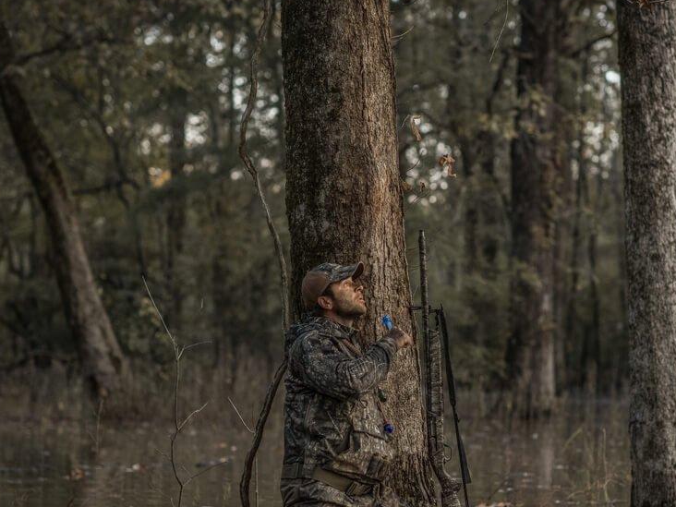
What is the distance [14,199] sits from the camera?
129 ft

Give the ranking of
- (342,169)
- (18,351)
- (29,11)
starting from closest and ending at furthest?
1. (342,169)
2. (29,11)
3. (18,351)

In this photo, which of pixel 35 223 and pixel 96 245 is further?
pixel 35 223

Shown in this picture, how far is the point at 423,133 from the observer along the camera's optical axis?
28811 mm

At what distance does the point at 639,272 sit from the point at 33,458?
945 centimetres

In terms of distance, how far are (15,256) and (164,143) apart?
2087 cm

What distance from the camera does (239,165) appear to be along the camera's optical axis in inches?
1165

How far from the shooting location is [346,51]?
729 cm

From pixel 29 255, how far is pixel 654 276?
38.2m

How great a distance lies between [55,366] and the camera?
30.5 meters

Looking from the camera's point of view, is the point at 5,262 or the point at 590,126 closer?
the point at 590,126

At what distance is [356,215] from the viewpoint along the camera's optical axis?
23.4 ft

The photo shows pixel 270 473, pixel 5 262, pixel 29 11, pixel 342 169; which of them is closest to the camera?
pixel 342 169

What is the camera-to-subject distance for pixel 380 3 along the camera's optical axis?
7.50 meters

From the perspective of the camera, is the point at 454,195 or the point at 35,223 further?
the point at 35,223

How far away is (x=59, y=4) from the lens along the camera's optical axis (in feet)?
75.6

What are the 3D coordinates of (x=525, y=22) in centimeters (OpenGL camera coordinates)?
(405, 500, -2559)

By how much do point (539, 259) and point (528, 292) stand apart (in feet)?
2.45

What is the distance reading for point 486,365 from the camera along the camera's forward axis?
26.9 metres

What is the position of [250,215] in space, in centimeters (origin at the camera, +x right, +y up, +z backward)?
(-236, 103, -3250)

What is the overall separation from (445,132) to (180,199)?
698cm

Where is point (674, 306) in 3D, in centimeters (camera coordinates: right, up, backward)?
(283, -44, -979)

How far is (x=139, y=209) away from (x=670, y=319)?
22229mm
